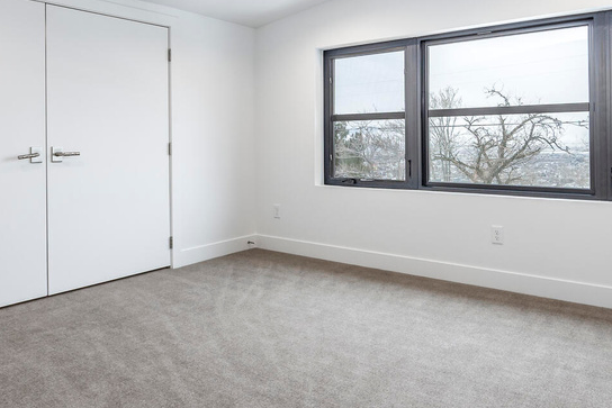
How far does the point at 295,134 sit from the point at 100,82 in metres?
1.81

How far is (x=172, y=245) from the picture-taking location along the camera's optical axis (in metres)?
4.51

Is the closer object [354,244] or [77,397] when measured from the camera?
[77,397]

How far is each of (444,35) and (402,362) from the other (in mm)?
2640

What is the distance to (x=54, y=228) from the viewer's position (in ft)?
12.4

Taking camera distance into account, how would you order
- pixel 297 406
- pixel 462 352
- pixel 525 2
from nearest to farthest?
pixel 297 406, pixel 462 352, pixel 525 2

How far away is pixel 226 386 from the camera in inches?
94.0

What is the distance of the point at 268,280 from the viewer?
13.2 feet

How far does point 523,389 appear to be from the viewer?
224 cm

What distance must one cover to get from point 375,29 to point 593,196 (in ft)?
7.28

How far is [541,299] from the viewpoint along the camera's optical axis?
3387mm

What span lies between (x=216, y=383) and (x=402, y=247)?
2.20 metres

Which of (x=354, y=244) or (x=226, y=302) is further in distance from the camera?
(x=354, y=244)

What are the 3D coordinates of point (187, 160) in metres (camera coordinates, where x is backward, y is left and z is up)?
(-4.55, 1.08, 0.44)

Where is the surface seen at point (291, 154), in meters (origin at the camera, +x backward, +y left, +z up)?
(-4.85, 0.13, 0.53)

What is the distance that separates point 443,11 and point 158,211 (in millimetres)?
2978

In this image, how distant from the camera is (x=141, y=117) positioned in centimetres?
417

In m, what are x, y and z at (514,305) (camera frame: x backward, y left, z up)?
(-3.29, -1.43, -0.67)

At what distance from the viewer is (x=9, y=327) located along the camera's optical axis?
3.22 m

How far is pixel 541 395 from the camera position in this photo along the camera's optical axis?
2182 mm

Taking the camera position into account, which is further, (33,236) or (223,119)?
(223,119)

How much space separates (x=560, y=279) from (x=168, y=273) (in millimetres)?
3116

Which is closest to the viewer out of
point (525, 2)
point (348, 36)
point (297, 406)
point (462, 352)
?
point (297, 406)
